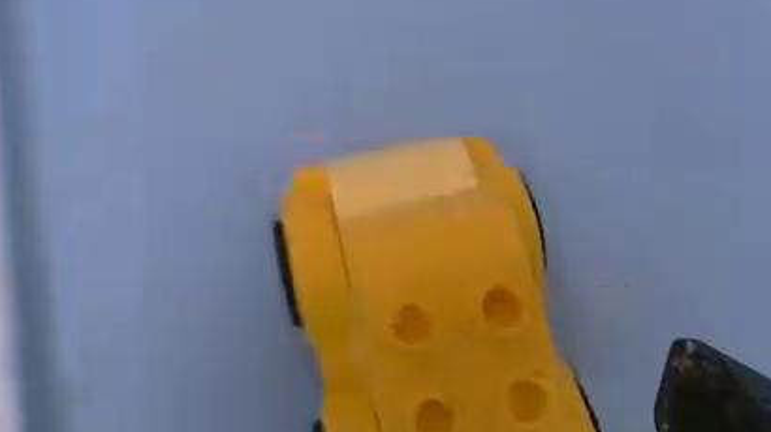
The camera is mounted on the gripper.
**Question:** Distance from the end of the fingers to the blue tray @ (143,49), please. [m]
**Answer:** 0.133

**Question:** Would the yellow car @ (457,305) remain out ahead of the end effector after it moves 0.02 meters forward? True or false?
**Answer:** true

**Question:** Looking at the image, is the yellow car @ (457,305) situated on the gripper's left or right?
**Answer:** right

